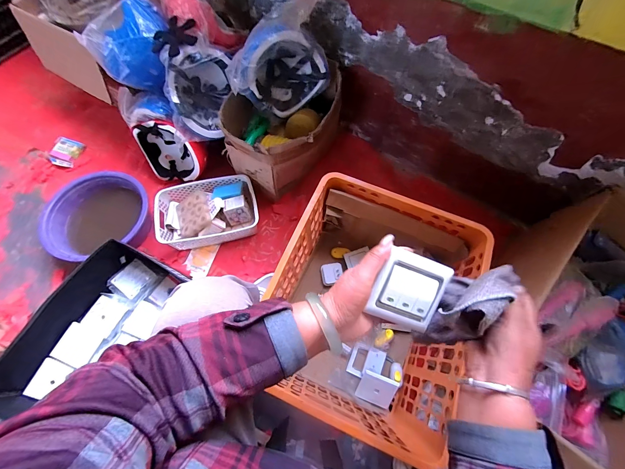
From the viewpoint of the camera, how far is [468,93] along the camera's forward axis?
2.203ft

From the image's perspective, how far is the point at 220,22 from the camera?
28.29 inches

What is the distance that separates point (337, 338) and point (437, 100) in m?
0.72

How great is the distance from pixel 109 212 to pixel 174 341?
0.91 metres

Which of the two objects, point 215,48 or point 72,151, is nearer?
point 215,48

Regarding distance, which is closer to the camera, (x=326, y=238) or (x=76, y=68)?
(x=326, y=238)

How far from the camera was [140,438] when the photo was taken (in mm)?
209

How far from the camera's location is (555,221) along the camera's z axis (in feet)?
2.25

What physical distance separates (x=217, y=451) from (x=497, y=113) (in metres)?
0.86

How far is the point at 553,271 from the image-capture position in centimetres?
54.4

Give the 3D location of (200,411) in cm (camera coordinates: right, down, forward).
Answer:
(-10.6, 16.8, 25.7)

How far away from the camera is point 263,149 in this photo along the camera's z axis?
0.68m

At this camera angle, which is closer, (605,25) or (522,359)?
(522,359)

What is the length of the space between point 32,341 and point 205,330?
2.176 ft

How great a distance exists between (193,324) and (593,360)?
81.8 centimetres

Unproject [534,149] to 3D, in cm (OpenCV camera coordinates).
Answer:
(57.9, -22.3, 70.5)

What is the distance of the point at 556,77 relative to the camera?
0.57m

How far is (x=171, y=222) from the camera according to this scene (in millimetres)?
841

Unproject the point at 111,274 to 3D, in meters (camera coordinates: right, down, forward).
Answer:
(-0.555, 0.109, 0.744)

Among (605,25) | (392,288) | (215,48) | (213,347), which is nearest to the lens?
(213,347)

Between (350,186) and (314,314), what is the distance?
41.4 centimetres

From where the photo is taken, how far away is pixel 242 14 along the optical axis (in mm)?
872

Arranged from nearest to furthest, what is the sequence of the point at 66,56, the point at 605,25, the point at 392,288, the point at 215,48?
the point at 392,288
the point at 605,25
the point at 215,48
the point at 66,56
